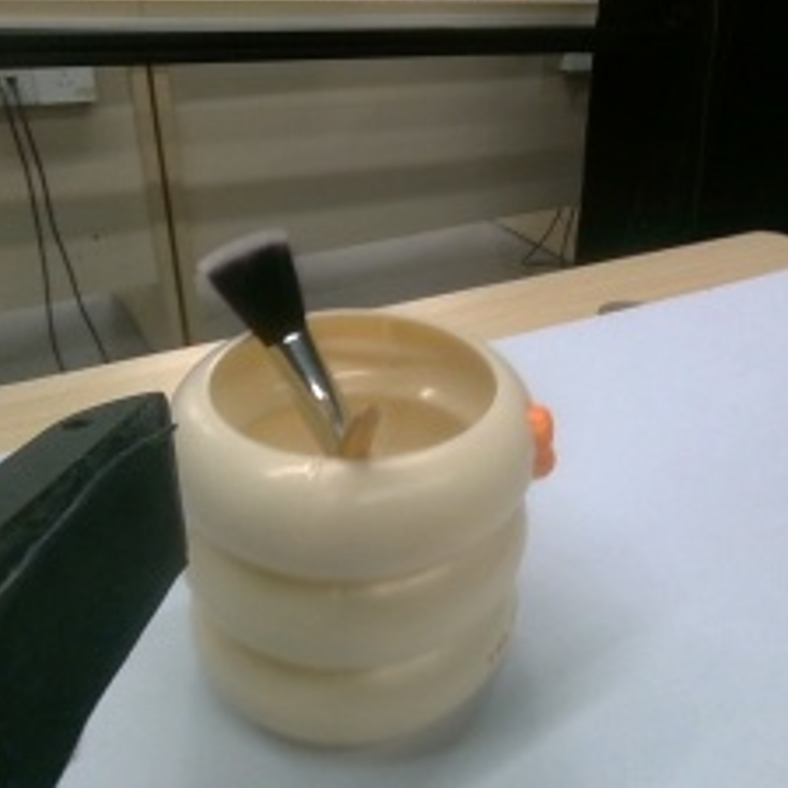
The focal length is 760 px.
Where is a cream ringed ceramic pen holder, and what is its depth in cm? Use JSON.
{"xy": [351, 551], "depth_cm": 17.8}
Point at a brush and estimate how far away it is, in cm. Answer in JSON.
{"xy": [250, 267], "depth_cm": 21.0}
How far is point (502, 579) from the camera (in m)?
0.218
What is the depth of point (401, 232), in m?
1.763
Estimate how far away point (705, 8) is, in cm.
136.5
